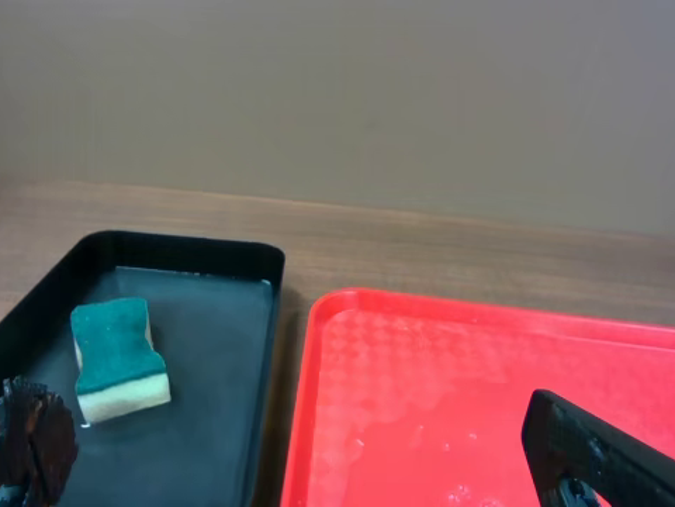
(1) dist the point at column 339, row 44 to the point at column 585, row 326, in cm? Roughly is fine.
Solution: 39cm.
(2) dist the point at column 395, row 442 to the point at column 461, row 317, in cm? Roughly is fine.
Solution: 15cm.
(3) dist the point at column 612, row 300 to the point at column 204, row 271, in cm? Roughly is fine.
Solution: 41cm.
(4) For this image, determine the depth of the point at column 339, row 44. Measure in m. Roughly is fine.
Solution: 0.53m.
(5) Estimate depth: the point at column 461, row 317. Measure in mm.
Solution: 414mm.
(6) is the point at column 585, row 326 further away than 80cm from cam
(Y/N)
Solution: N.
